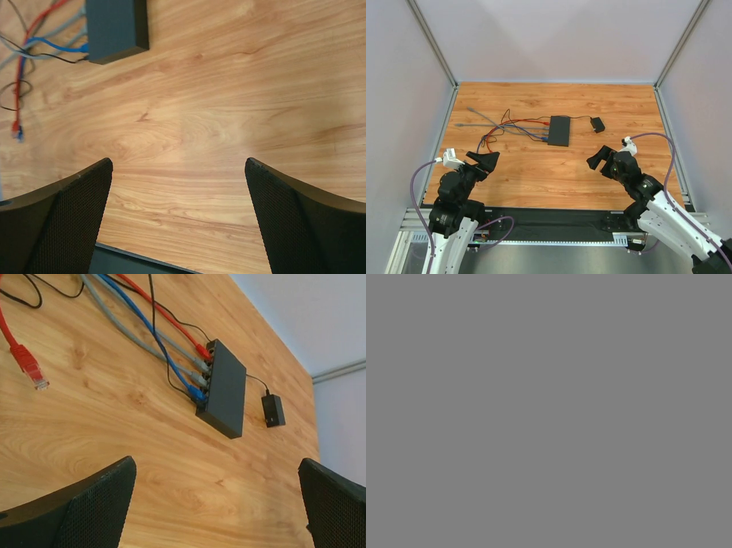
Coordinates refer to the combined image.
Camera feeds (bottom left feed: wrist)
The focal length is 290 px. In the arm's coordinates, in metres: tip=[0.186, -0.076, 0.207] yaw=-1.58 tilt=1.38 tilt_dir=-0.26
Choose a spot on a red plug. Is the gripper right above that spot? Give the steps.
Red plug: at (204, 352)
Where the gripper would land: (47, 497)
Error right in the image ≈ 0.192 m
Error up in the image ≈ 0.268 m
Image right, in the arm's axes = (cos(yaw), sin(yaw)) = (cos(-1.58), sin(-1.58)) = (-0.009, -1.000)
Image up, in the arm's axes = (-sin(yaw), cos(yaw)) = (1.000, -0.009)
Move = error right * image right + error up * image up = 0.192 * (-0.009, -1.000) + 0.268 * (1.000, -0.009) = (0.266, -0.194) m
New position = tip + move = (0.186, -0.076) + (0.266, -0.194) = (0.452, -0.270) m
Distance to move = sqrt(0.266^2 + (-0.194)^2) = 0.329 m
Lined up (within 0.02 m)? 0.329 >= 0.02, so no
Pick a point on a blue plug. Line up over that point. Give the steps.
Blue plug: at (197, 396)
Where the gripper would land: (47, 497)
Error right in the image ≈ 0.181 m
Error up in the image ≈ 0.179 m
Image right, in the arm's axes = (cos(yaw), sin(yaw)) = (cos(-1.58), sin(-1.58)) = (-0.009, -1.000)
Image up, in the arm's axes = (-sin(yaw), cos(yaw)) = (1.000, -0.009)
Move = error right * image right + error up * image up = 0.181 * (-0.009, -1.000) + 0.179 * (1.000, -0.009) = (0.177, -0.183) m
New position = tip + move = (0.186, -0.076) + (0.177, -0.183) = (0.363, -0.259) m
Distance to move = sqrt(0.177^2 + (-0.183)^2) = 0.255 m
Lined up before moving (within 0.02 m)? 0.255 >= 0.02, so no
